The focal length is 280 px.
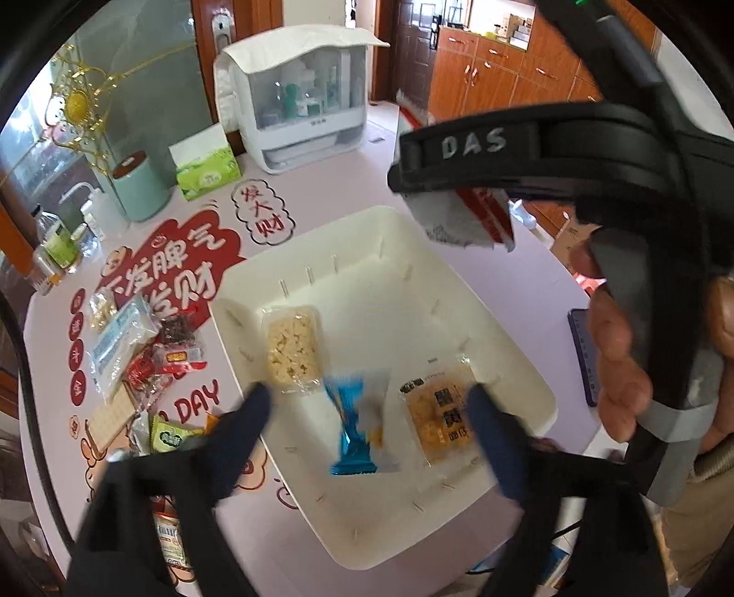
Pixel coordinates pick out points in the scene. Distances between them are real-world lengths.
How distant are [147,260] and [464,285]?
0.517 metres

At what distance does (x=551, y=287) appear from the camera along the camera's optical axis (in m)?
0.395

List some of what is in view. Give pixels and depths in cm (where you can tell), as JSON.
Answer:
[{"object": "green tissue pack", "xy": [208, 170], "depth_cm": 45.1}, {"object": "white storage box", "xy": [303, 110], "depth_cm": 42.3}, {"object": "mint canister", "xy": [137, 188], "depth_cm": 38.9}, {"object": "blue-wrapped snack", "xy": [360, 425]}, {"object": "white bin", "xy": [514, 354], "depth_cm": 24.9}, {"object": "yellow snack pack", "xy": [440, 413], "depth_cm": 25.3}]

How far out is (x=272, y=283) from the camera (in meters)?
0.329

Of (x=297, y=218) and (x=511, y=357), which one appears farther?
(x=297, y=218)

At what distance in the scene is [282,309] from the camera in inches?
13.85

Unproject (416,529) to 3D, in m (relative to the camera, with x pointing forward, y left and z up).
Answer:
(0.181, -0.043, -0.181)

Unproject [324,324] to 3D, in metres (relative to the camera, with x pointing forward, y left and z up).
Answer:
(0.345, 0.051, -0.016)

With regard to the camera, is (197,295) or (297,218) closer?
(197,295)

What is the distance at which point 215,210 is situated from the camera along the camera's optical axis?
45.7 cm

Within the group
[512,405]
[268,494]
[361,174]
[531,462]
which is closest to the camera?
[531,462]

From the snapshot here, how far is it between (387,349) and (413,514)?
191 millimetres

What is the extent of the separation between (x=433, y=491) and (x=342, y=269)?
0.980 feet

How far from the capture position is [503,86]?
117.0 centimetres

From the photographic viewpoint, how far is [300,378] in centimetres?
28.4

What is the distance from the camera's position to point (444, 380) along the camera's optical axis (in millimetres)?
273

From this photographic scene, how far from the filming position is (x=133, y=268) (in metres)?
0.387

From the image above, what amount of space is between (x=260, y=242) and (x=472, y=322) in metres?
0.330
